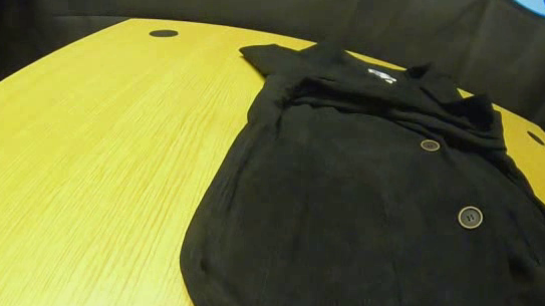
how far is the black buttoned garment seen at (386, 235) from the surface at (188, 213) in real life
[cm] 13.7 centimeters
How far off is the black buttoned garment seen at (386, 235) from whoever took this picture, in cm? 20.6 centimeters
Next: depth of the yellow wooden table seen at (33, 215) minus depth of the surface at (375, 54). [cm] -55.2 centimeters
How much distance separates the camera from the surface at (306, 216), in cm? 20.7 centimeters
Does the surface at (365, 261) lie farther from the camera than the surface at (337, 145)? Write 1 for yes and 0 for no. 0
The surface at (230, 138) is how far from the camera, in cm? 27.4 centimeters
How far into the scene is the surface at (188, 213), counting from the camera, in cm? 19.5 centimeters
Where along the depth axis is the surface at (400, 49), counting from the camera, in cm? 69.0 centimeters
